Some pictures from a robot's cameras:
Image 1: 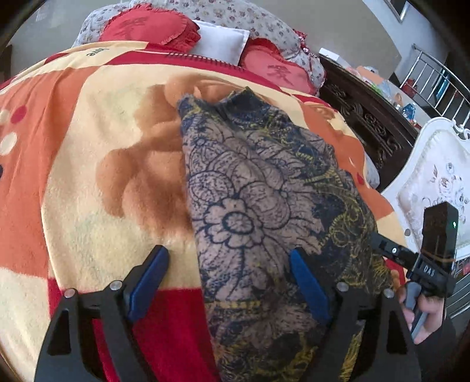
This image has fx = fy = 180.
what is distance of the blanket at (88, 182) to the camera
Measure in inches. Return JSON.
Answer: {"value_in": 4.3}
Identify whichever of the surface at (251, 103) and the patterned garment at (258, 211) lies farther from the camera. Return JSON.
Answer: {"value": "surface at (251, 103)"}
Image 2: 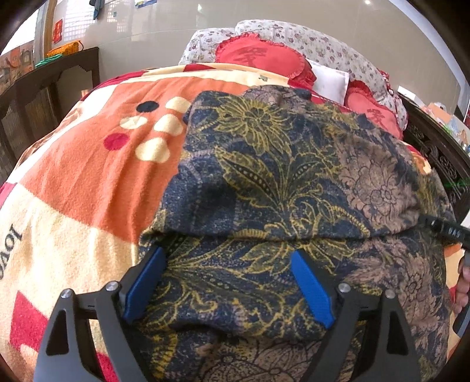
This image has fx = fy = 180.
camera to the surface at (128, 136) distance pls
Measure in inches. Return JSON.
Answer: {"value_in": 6.4}
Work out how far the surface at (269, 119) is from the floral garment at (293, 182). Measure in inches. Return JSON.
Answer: {"value_in": 2.8}
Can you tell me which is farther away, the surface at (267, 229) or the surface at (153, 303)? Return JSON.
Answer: {"value": "surface at (267, 229)"}
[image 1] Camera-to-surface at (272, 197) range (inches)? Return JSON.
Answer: {"value_in": 4.5}
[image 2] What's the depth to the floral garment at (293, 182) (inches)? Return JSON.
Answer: {"value_in": 5.5}
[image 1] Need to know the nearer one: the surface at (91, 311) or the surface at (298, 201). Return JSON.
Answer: {"value": "surface at (91, 311)"}
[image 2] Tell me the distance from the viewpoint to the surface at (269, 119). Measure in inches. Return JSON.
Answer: {"value_in": 6.4}
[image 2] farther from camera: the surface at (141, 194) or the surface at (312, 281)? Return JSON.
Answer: {"value": "surface at (141, 194)"}
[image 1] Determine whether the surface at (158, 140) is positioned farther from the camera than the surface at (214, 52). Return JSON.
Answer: {"value": false}
